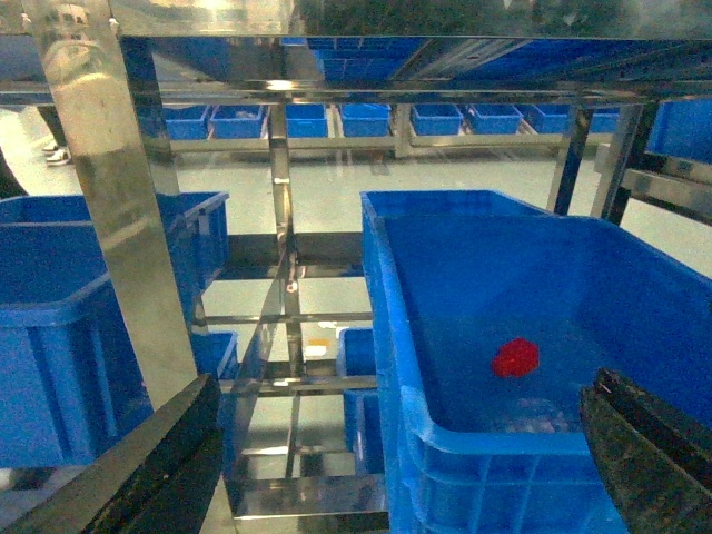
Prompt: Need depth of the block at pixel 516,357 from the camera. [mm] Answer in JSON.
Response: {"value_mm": 559}

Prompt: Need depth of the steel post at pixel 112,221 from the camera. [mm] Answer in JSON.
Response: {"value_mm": 242}

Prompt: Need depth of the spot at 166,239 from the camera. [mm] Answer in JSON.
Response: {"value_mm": 252}

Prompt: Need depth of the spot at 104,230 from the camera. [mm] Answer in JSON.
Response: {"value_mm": 247}

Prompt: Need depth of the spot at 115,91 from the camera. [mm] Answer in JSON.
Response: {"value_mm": 208}

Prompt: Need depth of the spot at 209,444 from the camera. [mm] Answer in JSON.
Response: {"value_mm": 94}

